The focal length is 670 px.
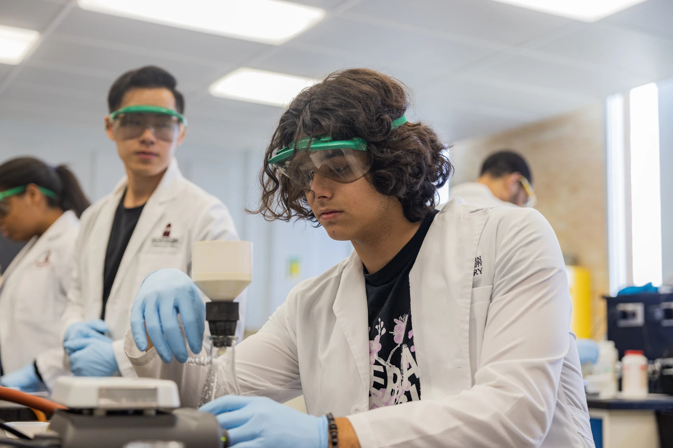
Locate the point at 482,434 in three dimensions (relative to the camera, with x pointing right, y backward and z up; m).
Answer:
(0.22, -1.02, -0.32)

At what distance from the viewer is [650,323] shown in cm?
333

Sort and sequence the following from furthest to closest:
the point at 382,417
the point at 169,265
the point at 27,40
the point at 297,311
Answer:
1. the point at 27,40
2. the point at 169,265
3. the point at 297,311
4. the point at 382,417

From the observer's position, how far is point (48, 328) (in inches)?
118

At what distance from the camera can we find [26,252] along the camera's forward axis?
3.27 meters

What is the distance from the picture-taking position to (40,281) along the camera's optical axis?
3.07 meters

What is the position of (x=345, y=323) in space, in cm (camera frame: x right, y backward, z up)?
(2, -141, -21)

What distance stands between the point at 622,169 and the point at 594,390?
115 inches

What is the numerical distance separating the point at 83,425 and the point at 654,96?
5.48 m

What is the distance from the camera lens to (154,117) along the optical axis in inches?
94.2

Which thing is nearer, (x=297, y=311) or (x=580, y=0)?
(x=297, y=311)

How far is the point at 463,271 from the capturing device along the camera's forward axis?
1291 millimetres

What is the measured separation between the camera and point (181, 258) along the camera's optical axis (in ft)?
7.57

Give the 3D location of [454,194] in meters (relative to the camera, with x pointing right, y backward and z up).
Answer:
(0.78, -4.41, 0.19)

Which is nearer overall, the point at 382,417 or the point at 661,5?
the point at 382,417

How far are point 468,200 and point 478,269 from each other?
7.54 ft

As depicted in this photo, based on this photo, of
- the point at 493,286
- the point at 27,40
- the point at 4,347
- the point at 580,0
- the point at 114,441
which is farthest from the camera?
the point at 27,40

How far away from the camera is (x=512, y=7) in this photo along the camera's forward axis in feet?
12.3

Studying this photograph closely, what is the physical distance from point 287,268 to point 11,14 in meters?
4.23

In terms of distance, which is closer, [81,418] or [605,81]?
[81,418]

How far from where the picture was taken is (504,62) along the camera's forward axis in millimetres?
4594

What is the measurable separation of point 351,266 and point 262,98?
4.29m

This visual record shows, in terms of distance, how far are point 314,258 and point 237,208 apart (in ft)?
3.46
